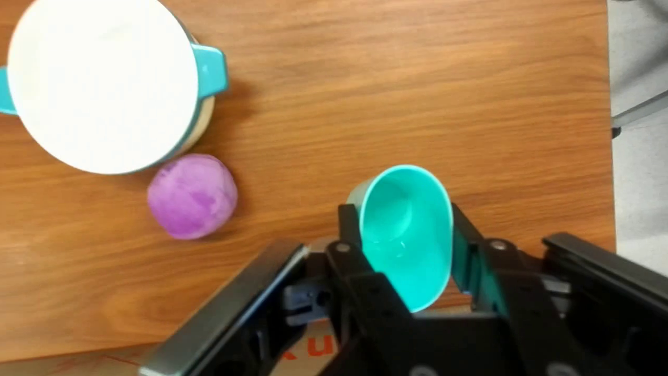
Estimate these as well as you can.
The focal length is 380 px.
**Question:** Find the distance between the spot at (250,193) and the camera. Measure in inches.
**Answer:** 13.0 in.

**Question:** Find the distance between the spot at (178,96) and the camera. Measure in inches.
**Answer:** 10.2 in.

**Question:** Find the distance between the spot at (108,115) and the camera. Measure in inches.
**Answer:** 10.4 in.

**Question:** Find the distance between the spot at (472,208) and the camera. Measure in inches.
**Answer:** 13.2 in.

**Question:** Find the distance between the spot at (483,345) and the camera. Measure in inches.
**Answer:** 3.4 in.

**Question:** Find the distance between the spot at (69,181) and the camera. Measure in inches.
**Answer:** 12.9 in.

